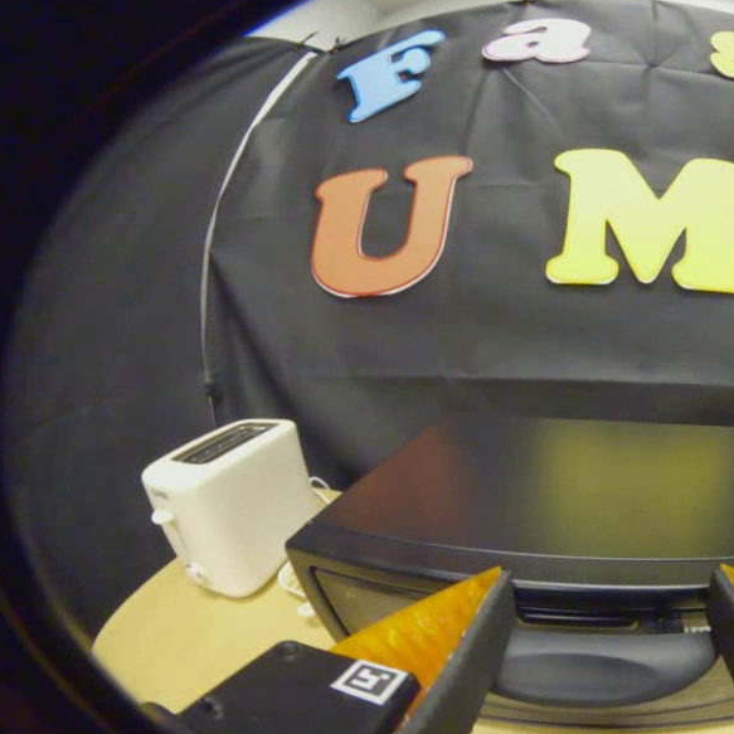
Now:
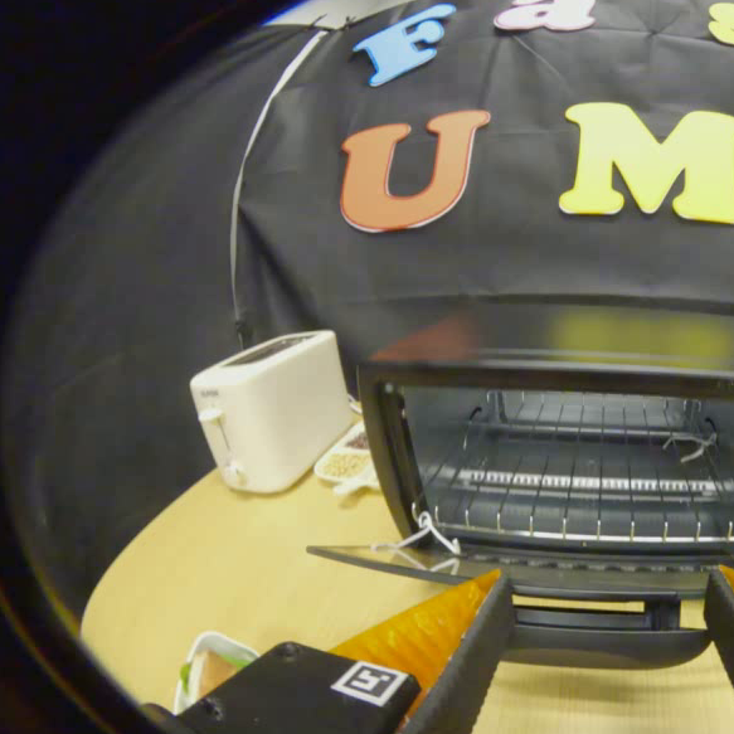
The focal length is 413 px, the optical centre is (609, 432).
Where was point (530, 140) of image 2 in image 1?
[516, 193]
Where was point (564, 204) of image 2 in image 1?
[552, 272]
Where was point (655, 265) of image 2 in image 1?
[651, 343]
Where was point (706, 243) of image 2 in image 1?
[708, 317]
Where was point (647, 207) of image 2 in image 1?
[644, 275]
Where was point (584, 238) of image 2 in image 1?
[574, 312]
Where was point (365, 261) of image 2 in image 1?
[337, 331]
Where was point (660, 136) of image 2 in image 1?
[658, 189]
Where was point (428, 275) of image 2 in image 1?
[403, 350]
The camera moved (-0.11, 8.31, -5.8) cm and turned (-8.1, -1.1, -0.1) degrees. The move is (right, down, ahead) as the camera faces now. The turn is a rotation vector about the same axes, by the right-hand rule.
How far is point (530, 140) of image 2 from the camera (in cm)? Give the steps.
Same point in image 1: (516, 193)
Lens distortion: too large to triangulate
Depth by eye ≈ 55.7 cm
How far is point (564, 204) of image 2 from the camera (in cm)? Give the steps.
Same point in image 1: (552, 272)
Lens distortion: too large to triangulate
Depth by eye ≈ 60.5 cm
